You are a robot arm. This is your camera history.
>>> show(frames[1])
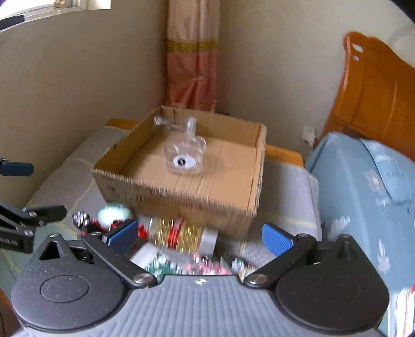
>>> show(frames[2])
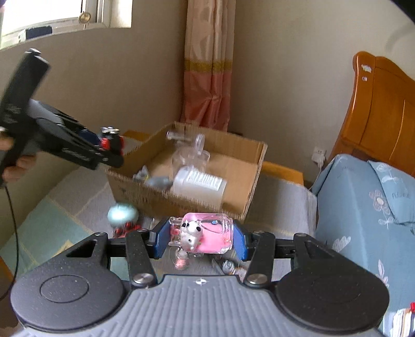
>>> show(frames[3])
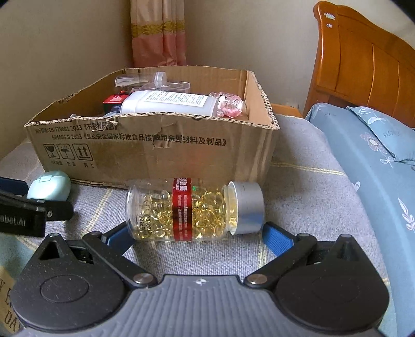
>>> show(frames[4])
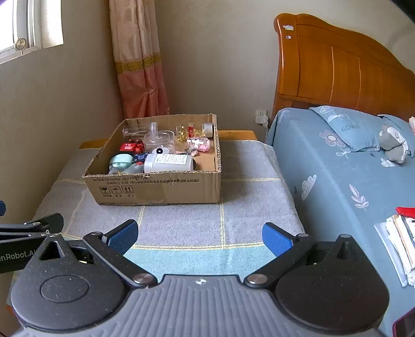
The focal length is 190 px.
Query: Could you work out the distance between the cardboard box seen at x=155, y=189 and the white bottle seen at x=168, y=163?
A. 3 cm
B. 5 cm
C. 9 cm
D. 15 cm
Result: B.
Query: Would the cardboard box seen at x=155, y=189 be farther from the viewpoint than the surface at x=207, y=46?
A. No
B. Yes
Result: A.
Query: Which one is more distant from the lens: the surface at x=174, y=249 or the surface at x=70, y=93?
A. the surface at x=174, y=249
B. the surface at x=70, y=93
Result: B.
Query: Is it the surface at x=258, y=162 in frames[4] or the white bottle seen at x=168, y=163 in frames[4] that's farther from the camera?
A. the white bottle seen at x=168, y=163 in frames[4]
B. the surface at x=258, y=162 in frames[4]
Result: B.
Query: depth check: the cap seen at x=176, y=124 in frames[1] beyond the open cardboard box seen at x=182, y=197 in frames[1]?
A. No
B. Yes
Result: B.
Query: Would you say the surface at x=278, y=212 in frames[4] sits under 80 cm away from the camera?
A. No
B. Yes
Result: B.
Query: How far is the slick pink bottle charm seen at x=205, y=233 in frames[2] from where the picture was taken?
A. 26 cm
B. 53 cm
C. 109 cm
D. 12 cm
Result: D.
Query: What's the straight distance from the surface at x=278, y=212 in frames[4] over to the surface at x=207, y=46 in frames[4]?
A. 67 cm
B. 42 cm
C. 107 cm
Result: C.
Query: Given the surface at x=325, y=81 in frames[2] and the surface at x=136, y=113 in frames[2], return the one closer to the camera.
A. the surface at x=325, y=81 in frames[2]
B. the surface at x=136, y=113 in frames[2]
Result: B.
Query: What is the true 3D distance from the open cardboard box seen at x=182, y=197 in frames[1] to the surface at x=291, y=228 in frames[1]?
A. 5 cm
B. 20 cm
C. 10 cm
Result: B.
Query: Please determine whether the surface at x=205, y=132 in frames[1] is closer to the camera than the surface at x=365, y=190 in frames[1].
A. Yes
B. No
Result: A.
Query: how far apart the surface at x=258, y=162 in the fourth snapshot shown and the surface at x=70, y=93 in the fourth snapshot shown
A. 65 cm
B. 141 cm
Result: A.
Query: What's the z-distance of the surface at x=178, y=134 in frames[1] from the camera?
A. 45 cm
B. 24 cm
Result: A.
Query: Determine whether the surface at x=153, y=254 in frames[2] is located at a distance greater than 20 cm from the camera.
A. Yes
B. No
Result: B.
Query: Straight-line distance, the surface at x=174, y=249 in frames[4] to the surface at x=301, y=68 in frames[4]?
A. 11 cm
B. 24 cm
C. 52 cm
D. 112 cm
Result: D.
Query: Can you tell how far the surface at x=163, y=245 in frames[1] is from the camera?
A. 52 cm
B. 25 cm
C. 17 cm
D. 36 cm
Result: B.
